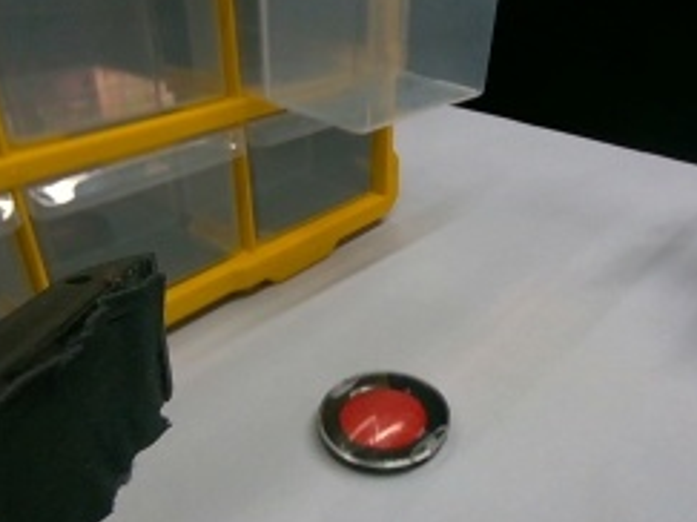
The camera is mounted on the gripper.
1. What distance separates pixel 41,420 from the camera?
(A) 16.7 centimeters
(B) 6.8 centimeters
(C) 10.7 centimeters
(B)
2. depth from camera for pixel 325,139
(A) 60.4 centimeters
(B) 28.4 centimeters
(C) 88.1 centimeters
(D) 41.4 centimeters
(D)
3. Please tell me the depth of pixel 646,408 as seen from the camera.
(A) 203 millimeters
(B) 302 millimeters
(B)
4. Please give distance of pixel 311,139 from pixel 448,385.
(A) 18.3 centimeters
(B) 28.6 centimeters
(A)
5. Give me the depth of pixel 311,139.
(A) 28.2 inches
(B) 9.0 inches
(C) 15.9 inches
(C)
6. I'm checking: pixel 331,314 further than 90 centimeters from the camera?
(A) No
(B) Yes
(A)
